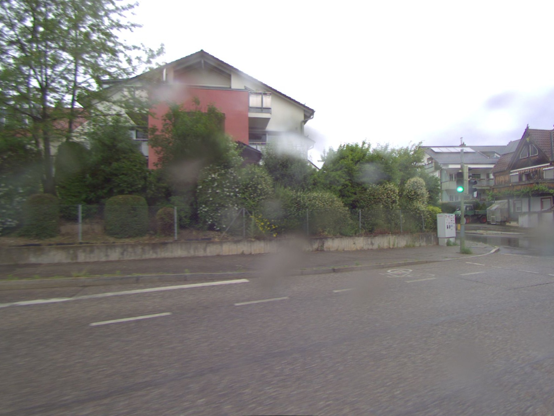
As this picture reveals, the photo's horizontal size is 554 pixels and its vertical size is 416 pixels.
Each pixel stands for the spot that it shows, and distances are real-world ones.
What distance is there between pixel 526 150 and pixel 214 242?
1418 inches

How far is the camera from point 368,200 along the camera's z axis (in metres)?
14.4

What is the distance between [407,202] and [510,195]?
1026 inches

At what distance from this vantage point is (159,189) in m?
11.3

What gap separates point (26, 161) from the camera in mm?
9171

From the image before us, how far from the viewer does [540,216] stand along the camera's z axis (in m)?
32.2

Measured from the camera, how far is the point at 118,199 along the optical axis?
391 inches

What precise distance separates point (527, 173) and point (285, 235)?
1277 inches

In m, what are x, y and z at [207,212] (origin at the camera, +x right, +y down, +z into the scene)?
(-2.26, 0.15, 11.15)

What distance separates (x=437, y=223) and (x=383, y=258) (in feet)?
25.4

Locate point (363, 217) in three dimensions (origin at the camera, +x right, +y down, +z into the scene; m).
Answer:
(3.66, 0.39, 14.31)

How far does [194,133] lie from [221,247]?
11.4 feet

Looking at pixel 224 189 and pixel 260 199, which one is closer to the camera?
pixel 224 189

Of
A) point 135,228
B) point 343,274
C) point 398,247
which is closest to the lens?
point 343,274

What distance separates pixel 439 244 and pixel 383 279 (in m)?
9.17

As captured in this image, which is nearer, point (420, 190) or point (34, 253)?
point (34, 253)

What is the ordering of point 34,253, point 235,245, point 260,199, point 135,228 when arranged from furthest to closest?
point 260,199 > point 235,245 > point 135,228 > point 34,253

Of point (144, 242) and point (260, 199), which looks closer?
point (144, 242)

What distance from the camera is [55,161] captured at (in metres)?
10.1

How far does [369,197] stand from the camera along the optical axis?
47.0 ft

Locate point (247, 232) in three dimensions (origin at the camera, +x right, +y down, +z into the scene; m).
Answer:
(-0.97, 0.77, 11.38)

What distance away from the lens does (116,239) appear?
32.3ft

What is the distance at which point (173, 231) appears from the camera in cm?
1034
